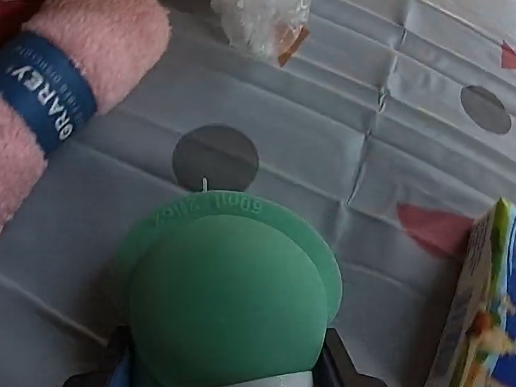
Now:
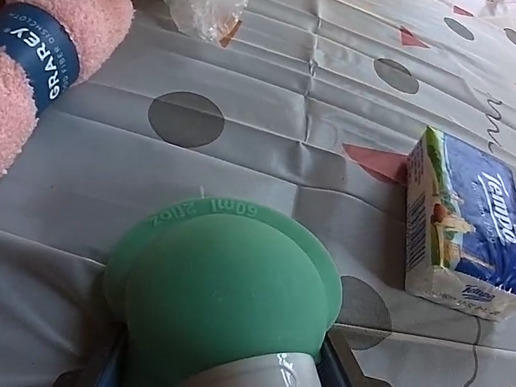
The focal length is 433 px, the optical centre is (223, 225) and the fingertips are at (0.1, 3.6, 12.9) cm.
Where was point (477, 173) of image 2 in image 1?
out of view
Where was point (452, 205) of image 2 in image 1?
[498, 316]
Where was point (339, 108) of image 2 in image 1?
[405, 153]
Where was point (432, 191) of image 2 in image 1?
[480, 292]
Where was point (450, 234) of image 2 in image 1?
[483, 355]
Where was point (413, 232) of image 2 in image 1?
[449, 332]
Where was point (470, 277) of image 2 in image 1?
out of view
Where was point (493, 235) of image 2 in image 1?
out of view
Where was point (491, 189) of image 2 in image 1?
out of view
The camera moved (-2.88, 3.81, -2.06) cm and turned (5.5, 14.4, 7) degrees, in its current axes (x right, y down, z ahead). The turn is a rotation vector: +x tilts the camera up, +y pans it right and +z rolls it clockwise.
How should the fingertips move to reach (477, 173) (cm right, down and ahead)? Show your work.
In image 1: out of view, so can't triangulate
Depth ≈ 16.2 cm
Right of the camera ≈ 10.9 cm
Down from the camera ≈ -2.2 cm
Offset = (right, down, depth) − fingertips = (10.9, -2.2, 16.2) − (0.1, 3.6, 12.9) = (10.8, -5.8, 3.3) cm
Between the fingers? no
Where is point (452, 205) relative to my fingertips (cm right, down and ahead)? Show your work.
In image 1: (498, 316)
Lens distortion: noticeable, but triangulation still works here
Corrected for the turn = (498, 316) rotated by (-5.5, -14.4, -7) degrees = (378, 322)
Parallax in y = 322 − 205 = 117 px
Pixels from centre = 322 − 225 = 97 px
Depth = (focal length × move down − pixels from centre × move ahead) ÷ parallax = (433 × 3.81 − 97 × (-2.06)) ÷ 117 = (1649.73 − (-199.82)) ÷ 117 = 1849.55 ÷ 117 = 15.8 cm
Right of the camera ≈ 9.3 cm
Down from the camera ≈ -0.8 cm
Offset = (right, down, depth) − fingertips = (9.3, -0.8, 15.8) − (0.1, 3.6, 12.9) = (9.2, -4.4, 2.9) cm
Between the fingers? no
